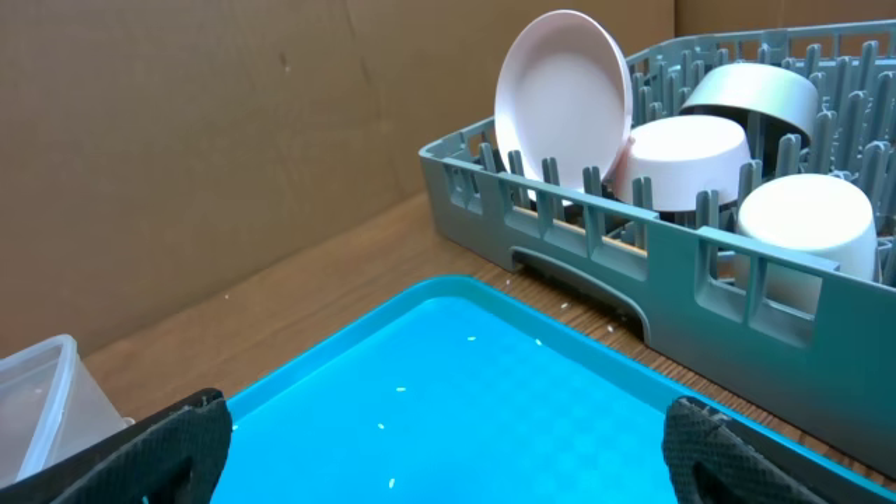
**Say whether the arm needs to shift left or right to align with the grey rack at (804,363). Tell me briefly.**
Measured against the claw, the grey rack lies right.

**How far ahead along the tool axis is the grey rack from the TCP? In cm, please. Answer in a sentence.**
Counting only the direction the gripper points, the grey rack is ahead of the jaw tips by 11.6 centimetres.

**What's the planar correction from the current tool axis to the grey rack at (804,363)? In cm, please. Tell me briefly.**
Go 18.6 centimetres right and 8.3 centimetres down.

